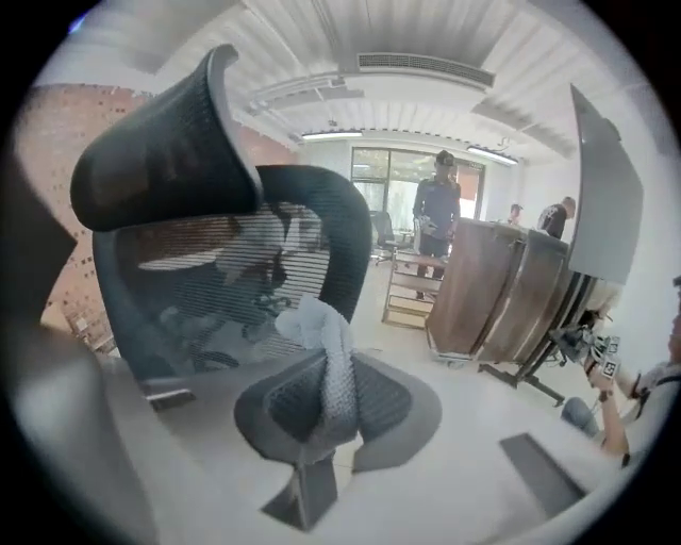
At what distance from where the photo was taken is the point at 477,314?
0.724 m

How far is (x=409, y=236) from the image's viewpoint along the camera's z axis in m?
2.741

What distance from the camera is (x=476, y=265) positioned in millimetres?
665

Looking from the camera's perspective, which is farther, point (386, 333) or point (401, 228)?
point (401, 228)

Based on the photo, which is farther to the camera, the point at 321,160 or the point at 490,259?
the point at 321,160

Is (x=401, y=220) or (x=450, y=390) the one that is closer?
(x=450, y=390)

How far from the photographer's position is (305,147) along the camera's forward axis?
313.1 centimetres

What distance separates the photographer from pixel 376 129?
255.1 centimetres

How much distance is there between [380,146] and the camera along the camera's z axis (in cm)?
287.8

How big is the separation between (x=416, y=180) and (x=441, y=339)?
3.362m

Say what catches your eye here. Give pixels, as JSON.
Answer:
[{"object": "cloth", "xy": [319, 341]}]

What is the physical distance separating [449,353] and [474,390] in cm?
33.3

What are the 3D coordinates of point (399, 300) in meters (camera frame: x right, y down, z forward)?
(0.601, 0.298, 1.616)

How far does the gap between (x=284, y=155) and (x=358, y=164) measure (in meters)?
1.602

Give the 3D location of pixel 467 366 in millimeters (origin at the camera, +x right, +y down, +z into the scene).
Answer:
(943, 711, 918)

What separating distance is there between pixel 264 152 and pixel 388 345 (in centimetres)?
340.5

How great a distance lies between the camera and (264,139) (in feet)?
7.127

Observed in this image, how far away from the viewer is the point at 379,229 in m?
2.838
